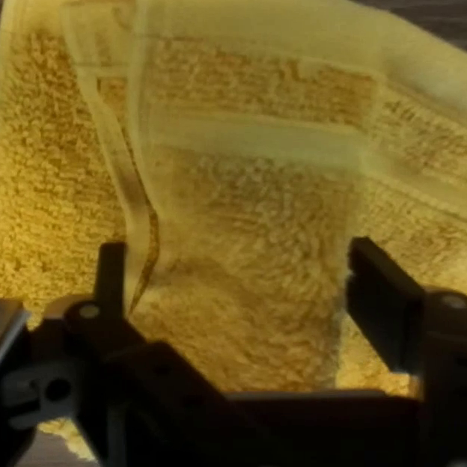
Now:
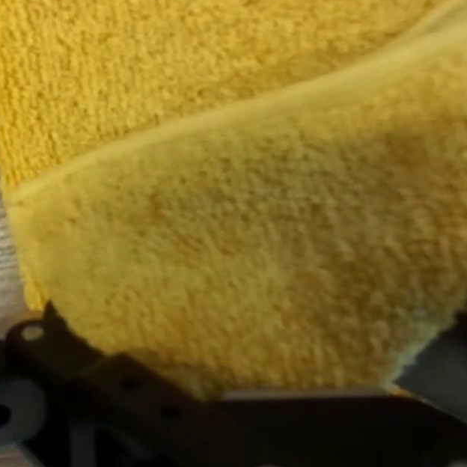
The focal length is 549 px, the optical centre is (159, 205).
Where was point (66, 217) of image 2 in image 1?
hidden
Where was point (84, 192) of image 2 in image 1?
hidden
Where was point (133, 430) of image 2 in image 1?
on the gripper
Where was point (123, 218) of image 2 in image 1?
hidden
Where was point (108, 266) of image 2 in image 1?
hidden
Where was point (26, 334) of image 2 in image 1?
on the gripper
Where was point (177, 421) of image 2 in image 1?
on the gripper
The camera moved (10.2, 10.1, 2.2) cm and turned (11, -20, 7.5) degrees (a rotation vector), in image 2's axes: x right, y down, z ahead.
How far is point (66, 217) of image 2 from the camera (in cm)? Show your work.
Same point in image 1: hidden, so can't triangulate
Depth by eye ≈ 14.5 cm
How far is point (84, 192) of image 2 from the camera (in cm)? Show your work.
Same point in image 1: hidden, so can't triangulate
Depth by eye ≈ 14.4 cm
